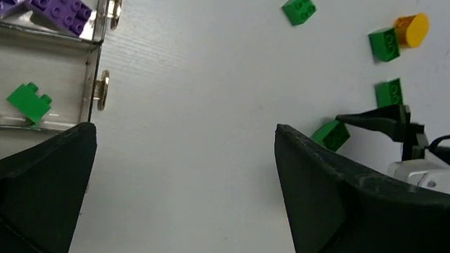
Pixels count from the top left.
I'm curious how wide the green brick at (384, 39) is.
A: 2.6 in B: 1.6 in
B
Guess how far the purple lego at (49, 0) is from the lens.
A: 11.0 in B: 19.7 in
A
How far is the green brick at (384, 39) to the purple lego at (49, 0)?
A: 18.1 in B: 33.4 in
A
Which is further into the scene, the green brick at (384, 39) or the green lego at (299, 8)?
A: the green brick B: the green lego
A
